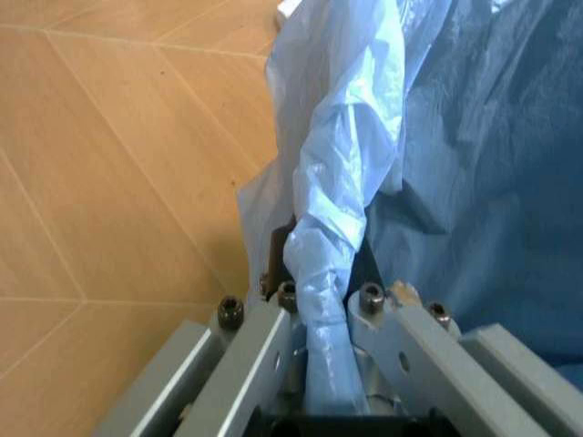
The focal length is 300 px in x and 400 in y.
### Which one's nearer, the surface at (x=432, y=99) or the bag near (x=332, y=228)?
the bag near (x=332, y=228)

### I want to know how far the surface at (x=55, y=296) is from the camera. Report lengths in millimeters. Roughly is fine.
381 millimeters

### Please compute the straight-line distance between the bag near (x=332, y=228) and the surface at (x=26, y=161). Report lengths in millimeters. Roughly is fine.
556 millimeters

### What's the distance to the surface at (x=33, y=364) from the camera position, in millimeters? Roughly is fine.
349 millimeters

### If you stretched a string from the surface at (x=55, y=296) straight to the surface at (x=33, y=364), how long would it be, in millimeters? Roughly is fine.
64 millimeters

### Range to the surface at (x=103, y=112), in millimeters? Roughly is fine.
504 millimeters

### How far does the surface at (x=528, y=130) sit from the surface at (x=37, y=366), in millimeters? Roughly is fine.
508 millimeters

